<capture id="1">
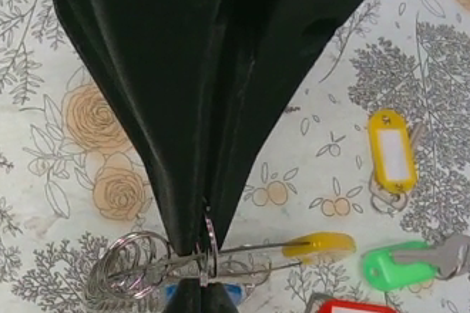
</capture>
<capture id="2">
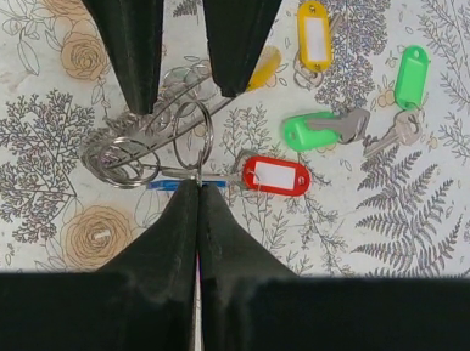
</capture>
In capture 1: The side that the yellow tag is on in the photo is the right.
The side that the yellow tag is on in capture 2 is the right.
